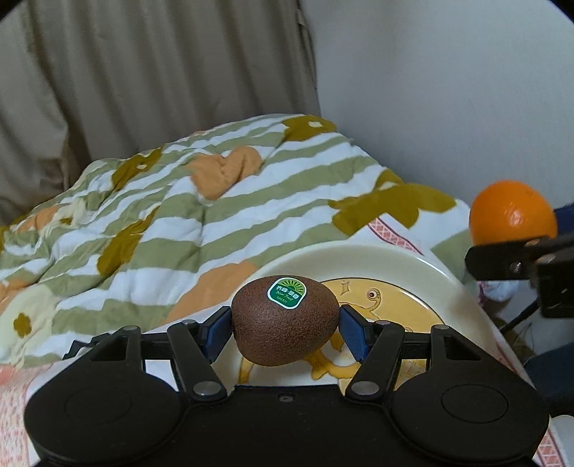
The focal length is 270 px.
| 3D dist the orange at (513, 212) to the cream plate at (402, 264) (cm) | 11.5 |
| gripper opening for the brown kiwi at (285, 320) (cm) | 5.6 |
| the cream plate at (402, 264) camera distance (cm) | 20.4 |
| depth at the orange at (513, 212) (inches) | 3.7 |
